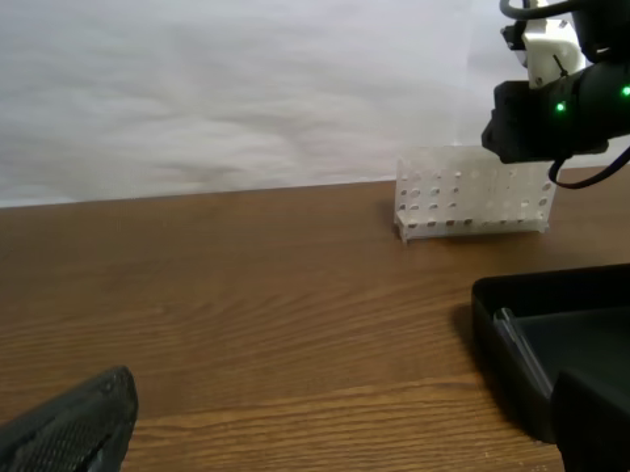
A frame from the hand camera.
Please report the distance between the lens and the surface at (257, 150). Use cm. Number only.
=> 60.9
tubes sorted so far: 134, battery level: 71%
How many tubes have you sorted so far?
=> 134 tubes
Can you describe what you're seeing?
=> I see a brown wooden tabletop with a black tray on the right, a white rack with holes further back, and a dark robot arm with small green lights reaching in from the upper right.
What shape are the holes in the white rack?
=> Small and round
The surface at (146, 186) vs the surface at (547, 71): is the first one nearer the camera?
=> No
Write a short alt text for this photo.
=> A wooden table with a white perforated rack, a black tray and part of a robot arm in front of a white backdrop.
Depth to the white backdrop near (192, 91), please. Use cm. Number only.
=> 56.0
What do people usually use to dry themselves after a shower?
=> A towel
